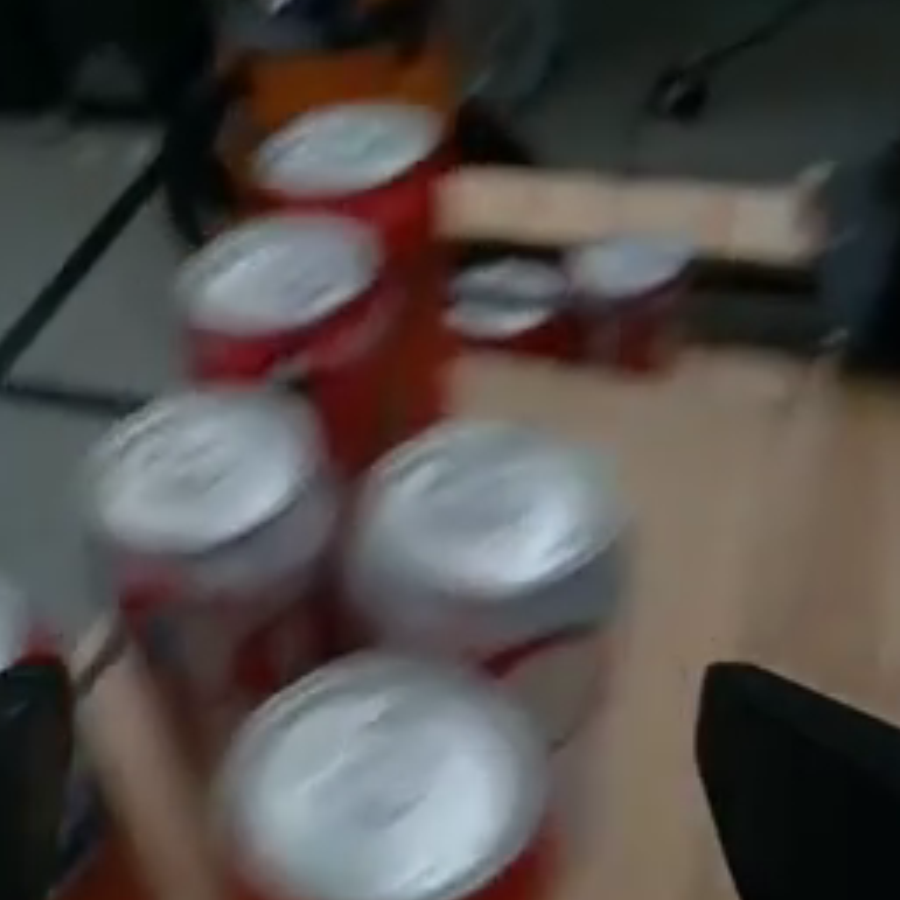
Q1. If motion from the red can at column 632, row 267's position to the silver can at column 485, row 579's position continued one more equal step, would it end up to the right or left of the silver can at column 485, row 579?
1: left 2: right
A1. 1

Q2. If you slide a sheet of paper down over the printed photo from its top edge, which of the silver can at column 485, row 579 or the red can at column 632, row 267 gets hidden first?
1: the red can 2: the silver can
A2. 1

Q3. An instruction says 'move ___ from the red can at column 632, row 267 to reach the silver can at column 485, row 579' in the camera's view. Which word would make it wrong, right or left?
1: left 2: right
A3. 2

